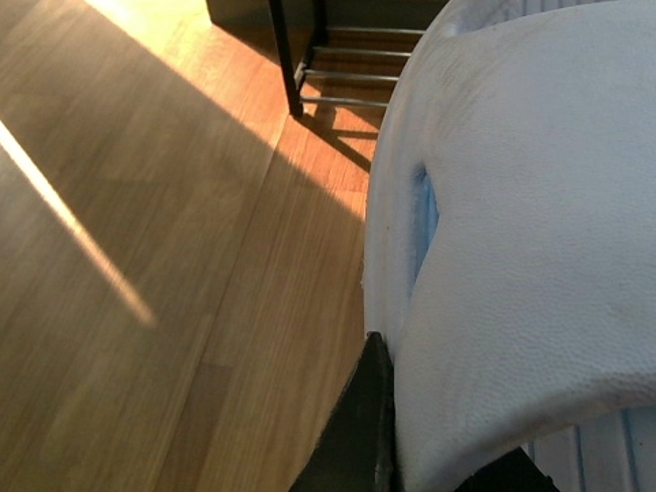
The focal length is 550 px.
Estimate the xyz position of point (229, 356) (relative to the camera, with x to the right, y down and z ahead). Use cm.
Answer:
(-10.2, 11.5, 57.9)

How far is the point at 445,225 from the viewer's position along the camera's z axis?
0.077m

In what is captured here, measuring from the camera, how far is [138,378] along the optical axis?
0.574m

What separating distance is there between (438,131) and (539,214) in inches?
1.23

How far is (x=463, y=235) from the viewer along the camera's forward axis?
2.83 inches

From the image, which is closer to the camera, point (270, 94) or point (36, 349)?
point (36, 349)

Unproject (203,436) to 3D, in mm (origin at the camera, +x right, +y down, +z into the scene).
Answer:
(-119, 184, 534)

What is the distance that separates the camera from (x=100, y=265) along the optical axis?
2.180ft

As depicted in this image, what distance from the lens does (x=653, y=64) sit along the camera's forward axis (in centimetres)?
6.9

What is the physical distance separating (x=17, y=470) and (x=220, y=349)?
21.2 centimetres

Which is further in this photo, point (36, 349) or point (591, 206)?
point (36, 349)

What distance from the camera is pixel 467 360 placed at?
64 millimetres

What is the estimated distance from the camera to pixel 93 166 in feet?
2.511

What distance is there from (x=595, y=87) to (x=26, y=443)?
0.615 m

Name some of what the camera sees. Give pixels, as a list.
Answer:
- shoe rack [284, 18]

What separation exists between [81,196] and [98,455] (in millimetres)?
351

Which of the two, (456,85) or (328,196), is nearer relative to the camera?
(456,85)

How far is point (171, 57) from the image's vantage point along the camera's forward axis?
90.6 cm
